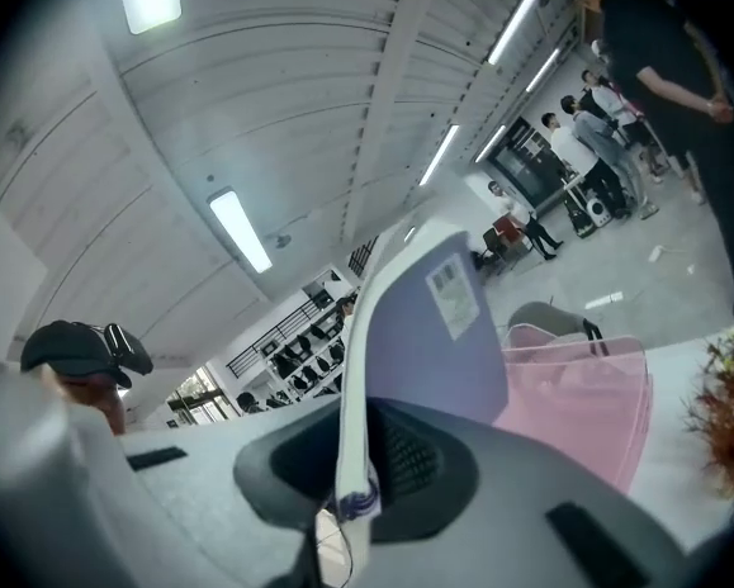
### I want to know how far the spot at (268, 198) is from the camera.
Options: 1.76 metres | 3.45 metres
1.76 metres

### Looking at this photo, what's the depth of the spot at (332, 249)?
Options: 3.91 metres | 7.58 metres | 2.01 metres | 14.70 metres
3.91 metres

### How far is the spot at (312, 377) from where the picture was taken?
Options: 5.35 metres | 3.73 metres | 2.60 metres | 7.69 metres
2.60 metres

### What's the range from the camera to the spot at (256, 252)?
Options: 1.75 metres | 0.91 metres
1.75 metres

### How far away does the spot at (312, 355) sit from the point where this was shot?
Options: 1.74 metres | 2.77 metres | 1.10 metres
2.77 metres

